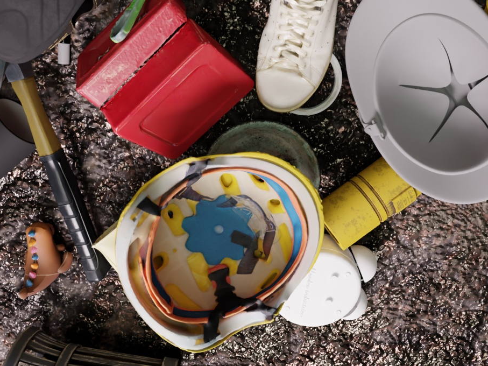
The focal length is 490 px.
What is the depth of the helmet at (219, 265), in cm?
60.2
